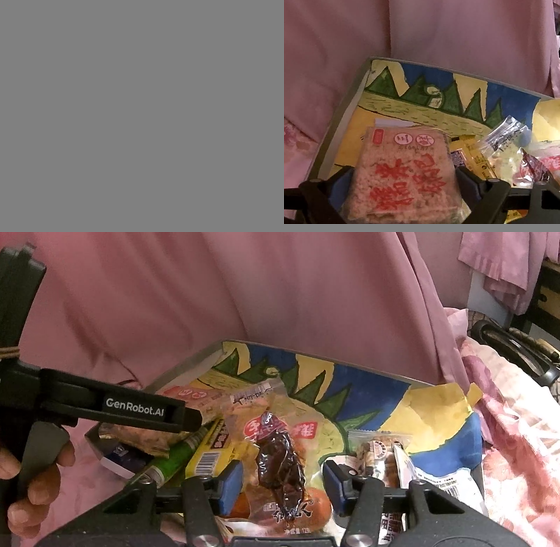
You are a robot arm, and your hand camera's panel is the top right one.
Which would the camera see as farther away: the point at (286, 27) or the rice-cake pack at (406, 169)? the point at (286, 27)
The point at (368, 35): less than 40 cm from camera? yes
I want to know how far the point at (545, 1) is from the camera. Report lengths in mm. 248 mm
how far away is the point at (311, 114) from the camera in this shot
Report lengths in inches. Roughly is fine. 9 in
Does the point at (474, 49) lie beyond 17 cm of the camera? yes
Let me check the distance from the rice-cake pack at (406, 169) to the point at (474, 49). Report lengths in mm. 272 mm
